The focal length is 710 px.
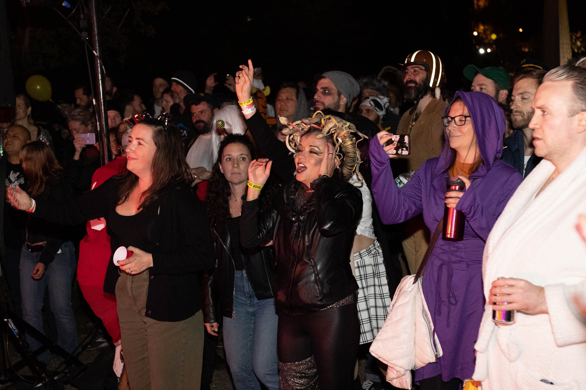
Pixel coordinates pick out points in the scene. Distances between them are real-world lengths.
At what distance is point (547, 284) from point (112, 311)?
307 cm

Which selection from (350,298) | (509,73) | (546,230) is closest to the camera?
(546,230)

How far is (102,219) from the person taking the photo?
473cm

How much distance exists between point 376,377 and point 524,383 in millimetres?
2728

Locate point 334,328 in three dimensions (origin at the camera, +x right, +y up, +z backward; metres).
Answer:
(0.20, -0.66, -3.50)

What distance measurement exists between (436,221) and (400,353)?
27.4 inches

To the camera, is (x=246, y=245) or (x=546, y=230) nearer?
(x=546, y=230)

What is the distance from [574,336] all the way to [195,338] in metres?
2.04

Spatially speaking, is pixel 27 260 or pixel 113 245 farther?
pixel 27 260

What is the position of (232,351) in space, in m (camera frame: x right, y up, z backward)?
(-0.35, -0.91, -4.10)

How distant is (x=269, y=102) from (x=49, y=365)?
27.5 feet

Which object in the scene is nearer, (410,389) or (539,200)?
(539,200)

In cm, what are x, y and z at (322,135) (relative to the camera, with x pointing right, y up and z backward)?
(15, 31, -371)

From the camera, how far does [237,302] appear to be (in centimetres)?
407

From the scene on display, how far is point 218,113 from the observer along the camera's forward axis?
248 inches

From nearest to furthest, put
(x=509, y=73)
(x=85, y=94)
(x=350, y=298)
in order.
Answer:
(x=350, y=298)
(x=509, y=73)
(x=85, y=94)

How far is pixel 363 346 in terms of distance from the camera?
5.46m

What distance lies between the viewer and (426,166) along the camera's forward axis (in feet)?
12.3

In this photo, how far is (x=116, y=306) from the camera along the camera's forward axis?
4465 millimetres

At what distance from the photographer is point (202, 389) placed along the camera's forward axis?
15.3 feet

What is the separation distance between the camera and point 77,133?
6814 millimetres

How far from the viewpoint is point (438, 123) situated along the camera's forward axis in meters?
5.30

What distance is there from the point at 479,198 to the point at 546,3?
654 centimetres
